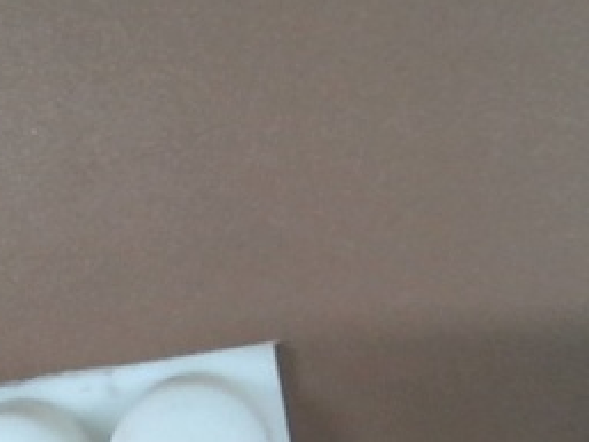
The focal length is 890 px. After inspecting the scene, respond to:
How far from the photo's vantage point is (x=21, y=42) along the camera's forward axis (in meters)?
0.161

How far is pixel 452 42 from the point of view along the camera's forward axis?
0.535 ft

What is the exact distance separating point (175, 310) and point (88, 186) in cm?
2.8

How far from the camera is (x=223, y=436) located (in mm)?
145

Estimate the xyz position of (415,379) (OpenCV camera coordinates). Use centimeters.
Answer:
(2.2, 2.9, 16.1)

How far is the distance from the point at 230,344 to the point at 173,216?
26 mm

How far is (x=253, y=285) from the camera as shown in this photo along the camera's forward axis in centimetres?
16.1

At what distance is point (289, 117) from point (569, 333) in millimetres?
63

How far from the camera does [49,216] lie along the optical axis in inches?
6.32

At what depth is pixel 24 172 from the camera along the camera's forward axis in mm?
161

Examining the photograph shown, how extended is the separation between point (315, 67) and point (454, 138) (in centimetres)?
2.8

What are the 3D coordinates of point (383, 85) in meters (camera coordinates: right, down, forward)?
(0.015, -0.023, 0.163)

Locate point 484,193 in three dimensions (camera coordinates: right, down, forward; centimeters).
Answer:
(3.3, -0.4, 16.2)

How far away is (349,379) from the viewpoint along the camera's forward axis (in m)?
0.161

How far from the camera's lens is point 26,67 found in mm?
161

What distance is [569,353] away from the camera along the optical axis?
0.531ft

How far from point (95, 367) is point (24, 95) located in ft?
0.170
